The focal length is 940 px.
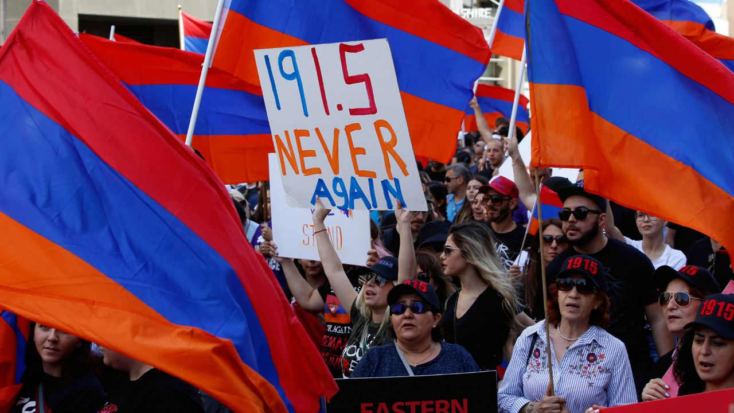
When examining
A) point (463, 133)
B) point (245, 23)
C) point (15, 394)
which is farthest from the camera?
point (463, 133)

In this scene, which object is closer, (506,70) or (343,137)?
(343,137)

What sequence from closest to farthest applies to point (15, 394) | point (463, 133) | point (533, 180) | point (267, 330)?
1. point (267, 330)
2. point (15, 394)
3. point (533, 180)
4. point (463, 133)

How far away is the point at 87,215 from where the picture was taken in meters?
3.67

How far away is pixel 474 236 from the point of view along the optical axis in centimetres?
561

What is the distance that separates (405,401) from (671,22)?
6.43m

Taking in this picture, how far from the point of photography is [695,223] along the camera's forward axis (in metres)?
4.76

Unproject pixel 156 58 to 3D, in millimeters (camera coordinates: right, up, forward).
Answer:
(-1729, 1212, 7707)

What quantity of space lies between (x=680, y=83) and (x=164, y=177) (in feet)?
9.42

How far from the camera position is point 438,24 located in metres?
7.09

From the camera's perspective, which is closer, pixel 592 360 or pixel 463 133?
pixel 592 360

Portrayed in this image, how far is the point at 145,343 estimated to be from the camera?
332 centimetres

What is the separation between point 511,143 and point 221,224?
3.59 metres

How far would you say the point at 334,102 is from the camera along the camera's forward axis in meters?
5.55

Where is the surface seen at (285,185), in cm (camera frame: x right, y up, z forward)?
(-51, 13, 587)

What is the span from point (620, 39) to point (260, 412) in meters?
3.03

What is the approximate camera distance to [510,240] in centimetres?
713

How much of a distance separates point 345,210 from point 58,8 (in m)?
21.9

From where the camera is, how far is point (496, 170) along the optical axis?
9.62m

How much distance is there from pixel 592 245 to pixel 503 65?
31.4 m

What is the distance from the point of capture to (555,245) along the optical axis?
631cm

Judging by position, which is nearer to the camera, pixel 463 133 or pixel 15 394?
pixel 15 394

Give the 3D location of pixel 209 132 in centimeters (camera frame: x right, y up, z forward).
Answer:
(-129, 60, 766)
